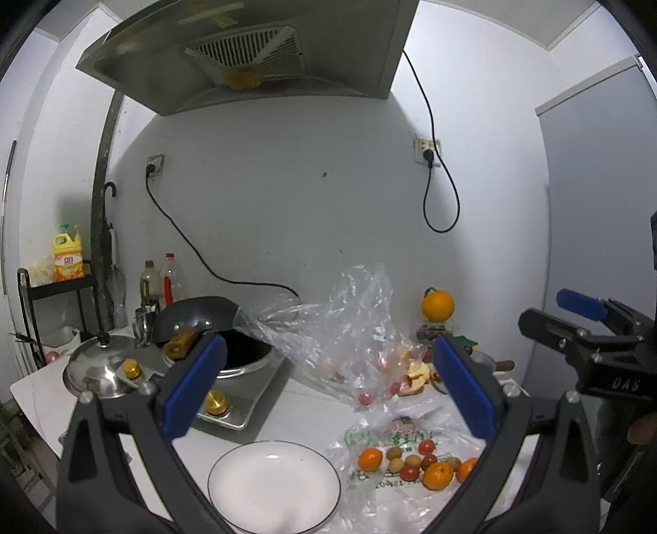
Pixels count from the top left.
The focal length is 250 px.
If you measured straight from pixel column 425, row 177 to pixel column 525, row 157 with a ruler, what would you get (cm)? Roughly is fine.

Around 49 centimetres

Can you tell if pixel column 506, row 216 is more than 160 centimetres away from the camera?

Nope

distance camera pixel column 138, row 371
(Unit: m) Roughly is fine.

Around 0.36 metres

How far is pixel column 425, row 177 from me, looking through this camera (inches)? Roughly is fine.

Around 29 inches

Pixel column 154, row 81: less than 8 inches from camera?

Nope

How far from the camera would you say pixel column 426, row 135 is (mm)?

Around 711 millimetres

